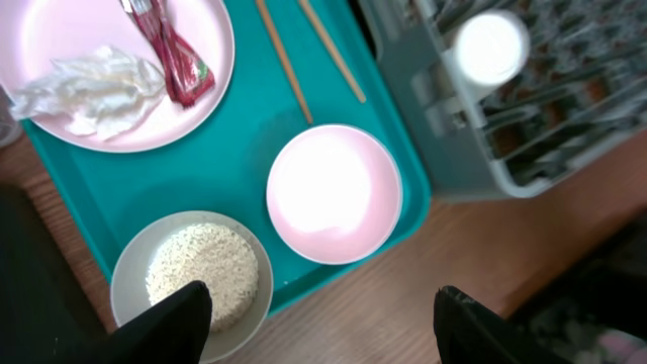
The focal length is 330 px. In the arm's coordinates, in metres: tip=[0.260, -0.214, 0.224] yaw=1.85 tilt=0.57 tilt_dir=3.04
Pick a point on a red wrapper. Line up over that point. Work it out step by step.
Red wrapper: pixel (187, 72)
Where the gripper would land: (269, 233)
Gap right in the image ≈ -0.076 m
Gap up in the image ≈ 0.142 m
Image right, in the arm's axes = (cos(yaw), sin(yaw)) = (cos(1.85), sin(1.85)) = (-0.276, 0.961)
Image up, in the arm's axes = (-sin(yaw), cos(yaw)) = (-0.961, -0.276)
Move = gap right × image right + gap up × image up = -0.076 × (-0.276, 0.961) + 0.142 × (-0.961, -0.276) = (-0.115, -0.112) m
New position = tip + move = (0.260, -0.214) + (-0.115, -0.112) = (0.145, -0.326) m
Distance to move = √((-0.115)² + (-0.112)²) = 0.161 m
Lined up to begin with (within 0.02 m)? 0.161 ≥ 0.02, so no
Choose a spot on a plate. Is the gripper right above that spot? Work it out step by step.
Plate: pixel (51, 29)
Where the gripper would land: (269, 233)
Gap right in the image ≈ -0.185 m
Gap up in the image ≈ 0.171 m
Image right, in the arm's axes = (cos(yaw), sin(yaw)) = (cos(1.85), sin(1.85)) = (-0.276, 0.961)
Image up, in the arm's axes = (-sin(yaw), cos(yaw)) = (-0.961, -0.276)
Move = gap right × image right + gap up × image up = -0.185 × (-0.276, 0.961) + 0.171 × (-0.961, -0.276) = (-0.113, -0.225) m
New position = tip + move = (0.260, -0.214) + (-0.113, -0.225) = (0.147, -0.439) m
Distance to move = √((-0.113)² + (-0.225)²) = 0.252 m
Lined up (within 0.02 m)? 0.252 ≥ 0.02, so no
